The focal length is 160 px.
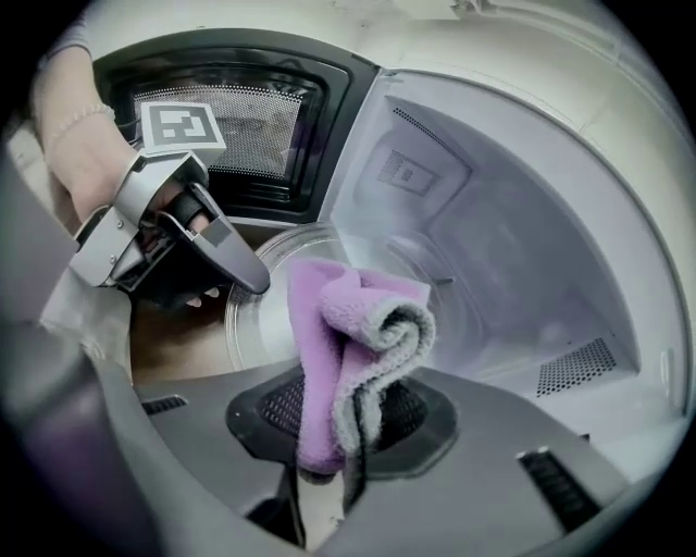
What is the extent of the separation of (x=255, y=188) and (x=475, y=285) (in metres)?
0.43

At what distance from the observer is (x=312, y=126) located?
148mm

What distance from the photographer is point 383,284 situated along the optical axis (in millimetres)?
109

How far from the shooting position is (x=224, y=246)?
106 mm

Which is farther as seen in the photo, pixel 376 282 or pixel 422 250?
pixel 422 250

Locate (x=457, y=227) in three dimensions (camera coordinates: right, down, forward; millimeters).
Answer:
(240, -108, 317)

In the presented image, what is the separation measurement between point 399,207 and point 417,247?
0.288 feet

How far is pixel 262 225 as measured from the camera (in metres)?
0.24

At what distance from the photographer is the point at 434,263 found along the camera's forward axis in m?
0.31

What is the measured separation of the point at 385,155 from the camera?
21.1 cm

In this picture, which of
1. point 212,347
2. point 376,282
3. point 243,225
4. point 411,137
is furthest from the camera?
point 243,225

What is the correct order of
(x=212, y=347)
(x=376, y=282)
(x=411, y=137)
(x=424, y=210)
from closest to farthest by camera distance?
(x=376, y=282), (x=212, y=347), (x=411, y=137), (x=424, y=210)

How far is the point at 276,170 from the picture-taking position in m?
0.19

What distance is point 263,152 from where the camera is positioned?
0.537ft

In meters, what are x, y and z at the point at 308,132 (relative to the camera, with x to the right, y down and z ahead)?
(-0.047, -0.169, 0.153)

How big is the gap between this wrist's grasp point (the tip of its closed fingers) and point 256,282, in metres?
0.09

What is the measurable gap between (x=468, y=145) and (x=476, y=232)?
0.17m

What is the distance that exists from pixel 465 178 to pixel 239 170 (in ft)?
1.29

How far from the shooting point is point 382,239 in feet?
0.91

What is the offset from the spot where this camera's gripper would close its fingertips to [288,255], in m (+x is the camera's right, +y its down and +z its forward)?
(-0.063, -0.079, 0.080)

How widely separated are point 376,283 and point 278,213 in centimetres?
20.1

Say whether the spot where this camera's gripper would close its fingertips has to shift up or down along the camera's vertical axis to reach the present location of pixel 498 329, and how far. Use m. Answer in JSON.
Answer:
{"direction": "down", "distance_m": 0.046}

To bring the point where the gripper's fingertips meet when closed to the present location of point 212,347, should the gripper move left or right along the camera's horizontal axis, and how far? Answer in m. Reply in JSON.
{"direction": "left", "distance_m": 0.146}

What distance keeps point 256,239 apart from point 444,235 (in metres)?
0.39

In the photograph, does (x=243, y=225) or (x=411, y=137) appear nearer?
(x=411, y=137)

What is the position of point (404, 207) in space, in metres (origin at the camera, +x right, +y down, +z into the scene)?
(0.112, -0.141, 0.309)

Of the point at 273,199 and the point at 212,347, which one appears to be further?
the point at 273,199
